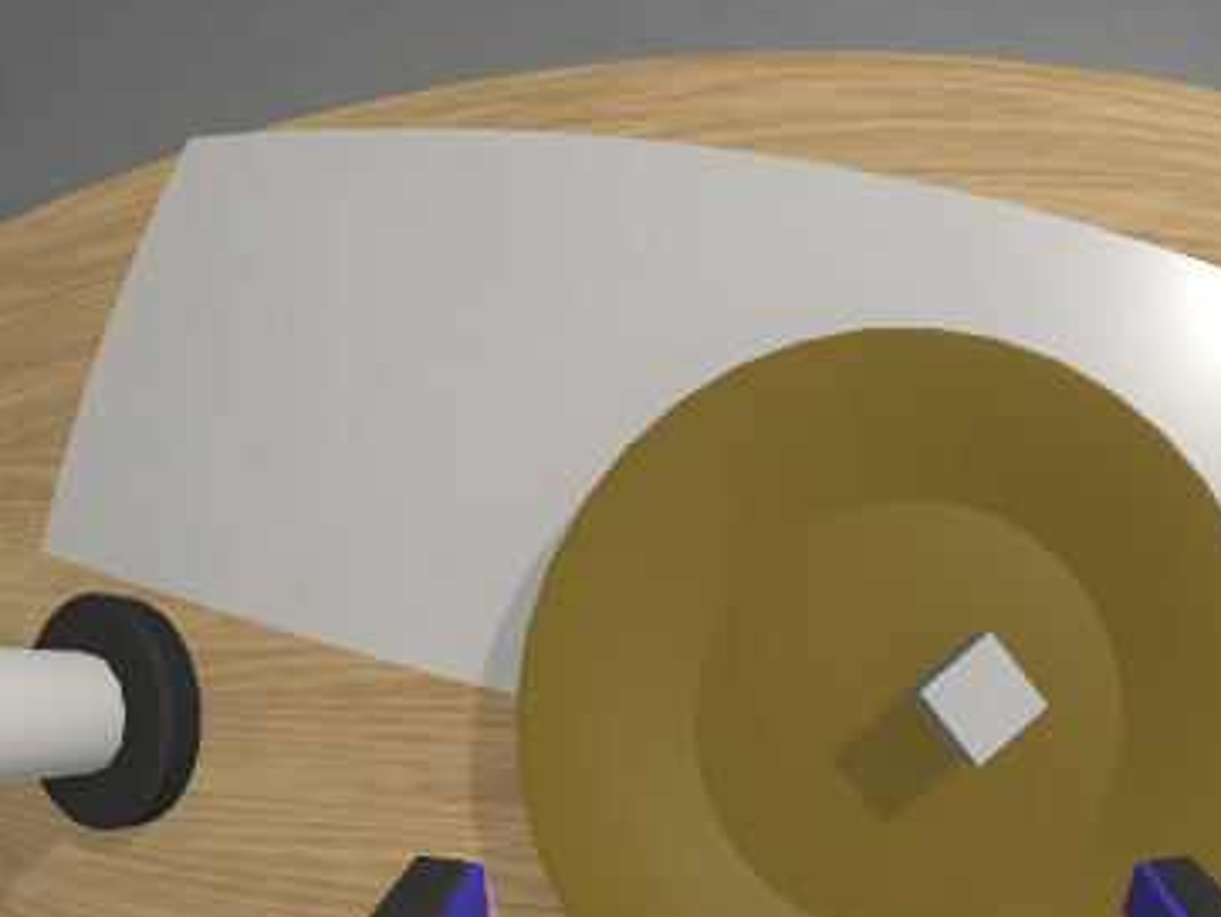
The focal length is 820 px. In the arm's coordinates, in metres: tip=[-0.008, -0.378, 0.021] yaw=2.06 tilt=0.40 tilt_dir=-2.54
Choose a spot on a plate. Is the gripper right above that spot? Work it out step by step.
Plate: pixel (806, 752)
Spot straight below the gripper: (794, 799)
Offset right in the picture ≈ 0.003 m
Offset up in the picture ≈ 0.014 m
Picture right, in the arm's axes = (cos(yaw), sin(yaw)) = (cos(2.06), sin(2.06)) = (-0.470, 0.883)
Picture up, in the arm's axes = (-sin(yaw), cos(yaw)) = (-0.883, -0.470)
Move = offset right · picture right + offset up · picture up = 0.003 · (-0.470, 0.883) + 0.014 · (-0.883, -0.470) = (-0.014, -0.004) m
Target = tip + move = (-0.008, -0.378) + (-0.014, -0.004) = (-0.022, -0.382) m
Distance to move = √((-0.014)² + (-0.004)²) = 0.015 m
Lined up (within 0.02 m)? 0.015 < 0.02, so yes
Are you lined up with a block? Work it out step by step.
Block: pixel (975, 698)
Spot straight below the gripper: (794, 799)
Offset right in the picture ≈ 0.048 m
Offset up in the picture ≈ 0.030 m
Picture right, in the arm's axes = (cos(yaw), sin(yaw)) = (cos(2.06), sin(2.06)) = (-0.470, 0.883)
Picture up, in the arm's axes = (-sin(yaw), cos(yaw)) = (-0.883, -0.470)
Move = offset right · picture right + offset up · picture up = 0.048 · (-0.470, 0.883) + 0.030 · (-0.883, -0.470) = (-0.049, 0.028) m
Target = tip + move = (-0.008, -0.378) + (-0.049, 0.028) = (-0.057, -0.350) m
Distance to move = √((-0.049)² + 0.028²) = 0.056 m
Lined up (within 0.02 m)? 0.056 ≥ 0.02, so no
